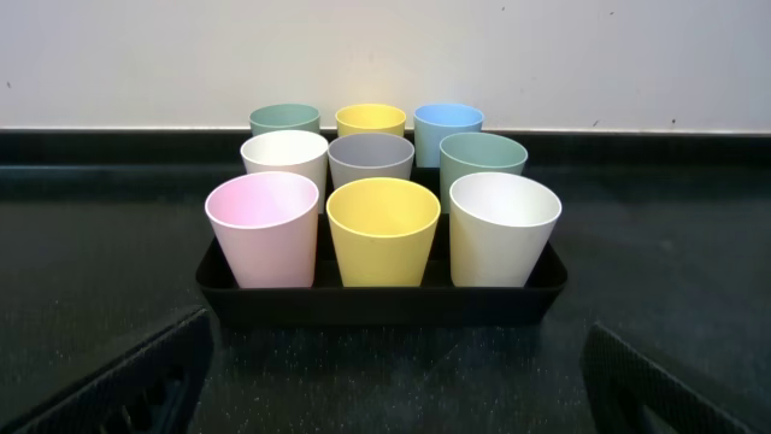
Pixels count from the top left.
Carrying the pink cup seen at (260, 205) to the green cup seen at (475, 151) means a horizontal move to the right in the frame.
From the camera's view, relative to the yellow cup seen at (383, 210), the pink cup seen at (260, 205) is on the left.
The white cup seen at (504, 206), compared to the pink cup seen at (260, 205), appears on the right side in the image.
